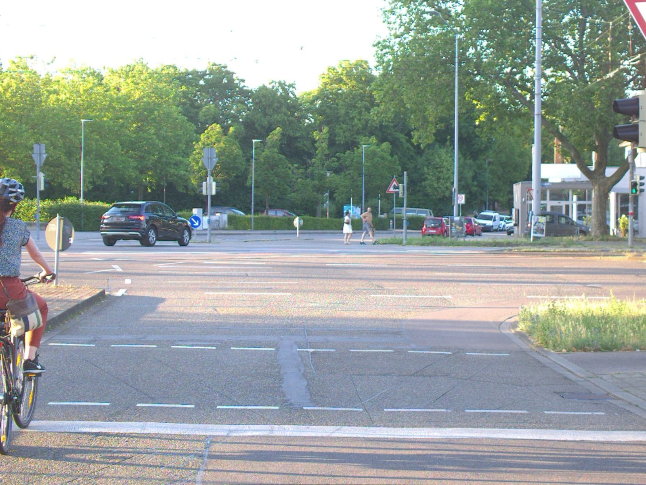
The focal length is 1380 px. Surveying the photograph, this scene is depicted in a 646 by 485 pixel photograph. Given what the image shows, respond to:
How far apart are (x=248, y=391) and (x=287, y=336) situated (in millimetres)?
4954

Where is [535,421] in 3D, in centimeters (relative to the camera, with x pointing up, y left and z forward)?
(-143, -170, 1111)

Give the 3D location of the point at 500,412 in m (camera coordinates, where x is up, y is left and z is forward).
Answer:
(-1.43, -1.51, 11.76)

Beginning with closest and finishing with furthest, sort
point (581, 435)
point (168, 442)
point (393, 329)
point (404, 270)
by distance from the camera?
point (168, 442)
point (581, 435)
point (393, 329)
point (404, 270)

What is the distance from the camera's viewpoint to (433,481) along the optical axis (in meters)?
8.42

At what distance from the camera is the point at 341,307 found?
23.1 m

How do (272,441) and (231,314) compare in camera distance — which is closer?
(272,441)

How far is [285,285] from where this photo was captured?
27312 millimetres

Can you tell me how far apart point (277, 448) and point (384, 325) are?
10089 millimetres

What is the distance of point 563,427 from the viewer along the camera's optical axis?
10.9m

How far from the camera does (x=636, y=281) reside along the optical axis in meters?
29.9

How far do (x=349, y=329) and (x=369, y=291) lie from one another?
759 cm

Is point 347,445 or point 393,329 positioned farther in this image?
point 393,329

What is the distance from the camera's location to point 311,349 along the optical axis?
16221mm

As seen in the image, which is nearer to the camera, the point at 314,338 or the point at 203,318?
the point at 314,338

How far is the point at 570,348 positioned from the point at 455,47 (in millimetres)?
51610

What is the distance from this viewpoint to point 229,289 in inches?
1032

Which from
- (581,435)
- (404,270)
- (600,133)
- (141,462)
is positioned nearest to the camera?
(141,462)

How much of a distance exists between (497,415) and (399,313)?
1048 cm

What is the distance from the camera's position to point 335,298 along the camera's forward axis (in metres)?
24.5

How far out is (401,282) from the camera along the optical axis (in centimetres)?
2864

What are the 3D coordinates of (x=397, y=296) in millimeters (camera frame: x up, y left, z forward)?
(-971, -1357, 25299)

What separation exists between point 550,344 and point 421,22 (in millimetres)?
52228
